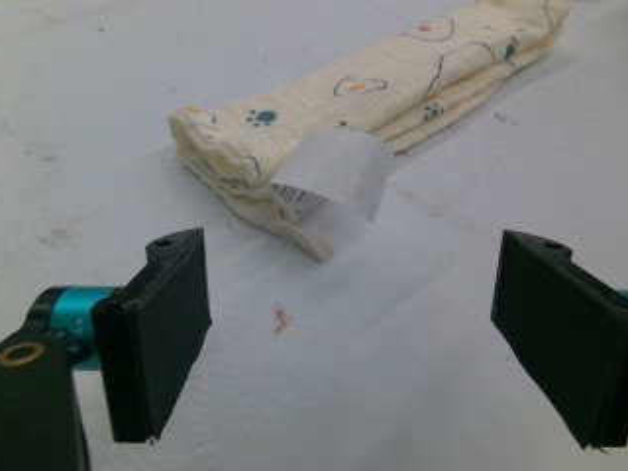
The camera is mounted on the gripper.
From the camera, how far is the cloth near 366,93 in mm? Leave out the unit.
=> 222
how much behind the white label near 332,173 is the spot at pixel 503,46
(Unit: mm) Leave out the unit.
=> 111
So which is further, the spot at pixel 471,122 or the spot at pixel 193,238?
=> spot at pixel 471,122
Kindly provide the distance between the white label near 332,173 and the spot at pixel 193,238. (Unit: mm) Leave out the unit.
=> 76
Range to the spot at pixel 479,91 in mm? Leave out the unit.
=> 265
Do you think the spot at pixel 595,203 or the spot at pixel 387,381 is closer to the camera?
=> spot at pixel 387,381
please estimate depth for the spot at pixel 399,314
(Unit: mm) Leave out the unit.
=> 171
